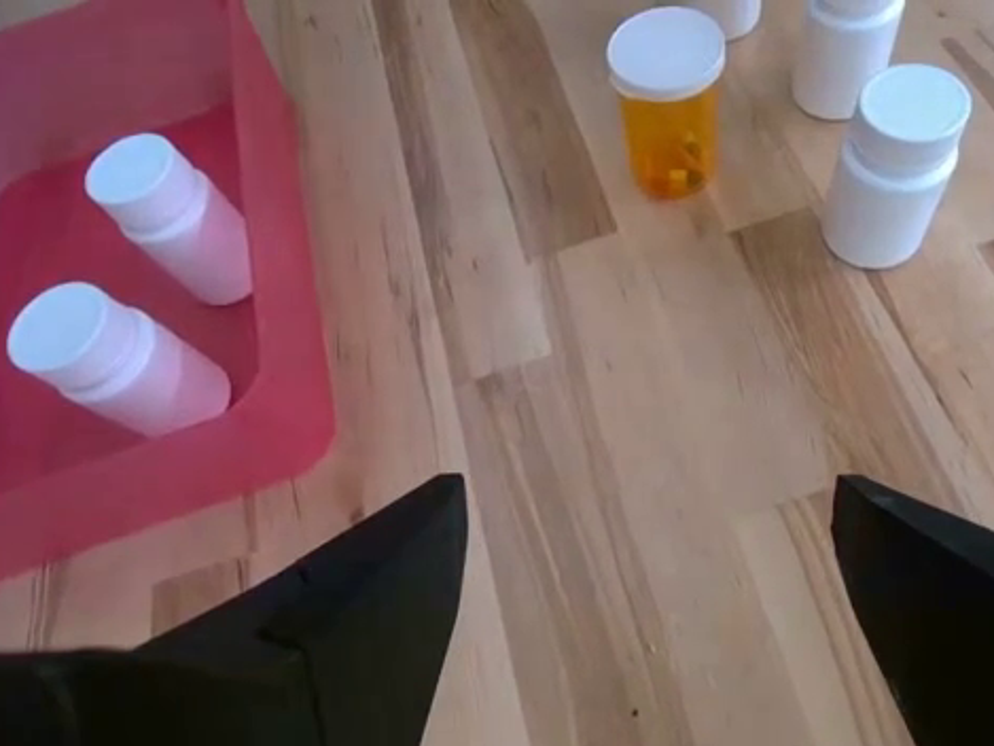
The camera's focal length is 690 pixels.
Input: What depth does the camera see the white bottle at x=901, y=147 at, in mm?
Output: 223 mm.
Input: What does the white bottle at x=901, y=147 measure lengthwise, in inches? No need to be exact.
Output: 3 in.
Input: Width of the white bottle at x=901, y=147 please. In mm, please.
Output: 38 mm.
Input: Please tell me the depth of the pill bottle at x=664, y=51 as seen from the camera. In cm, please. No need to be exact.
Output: 26 cm.
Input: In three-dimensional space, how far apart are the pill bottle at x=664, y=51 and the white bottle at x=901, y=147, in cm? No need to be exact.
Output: 10 cm.
